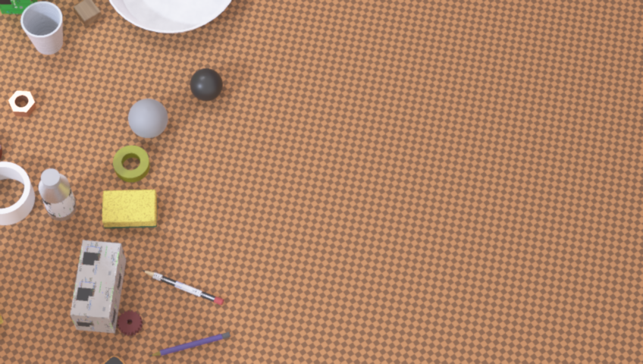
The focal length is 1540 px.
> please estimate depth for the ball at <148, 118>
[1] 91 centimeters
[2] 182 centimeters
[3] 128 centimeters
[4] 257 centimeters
4
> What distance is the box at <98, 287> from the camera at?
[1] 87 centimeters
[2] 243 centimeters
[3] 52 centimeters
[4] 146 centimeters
2
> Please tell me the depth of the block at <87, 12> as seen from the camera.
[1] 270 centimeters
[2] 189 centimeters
1
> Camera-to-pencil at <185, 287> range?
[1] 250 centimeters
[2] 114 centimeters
1
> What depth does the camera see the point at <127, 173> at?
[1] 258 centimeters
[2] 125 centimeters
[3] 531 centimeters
1
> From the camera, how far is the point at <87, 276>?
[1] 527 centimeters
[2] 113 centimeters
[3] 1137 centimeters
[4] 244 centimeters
4
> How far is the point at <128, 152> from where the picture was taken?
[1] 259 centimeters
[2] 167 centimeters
1
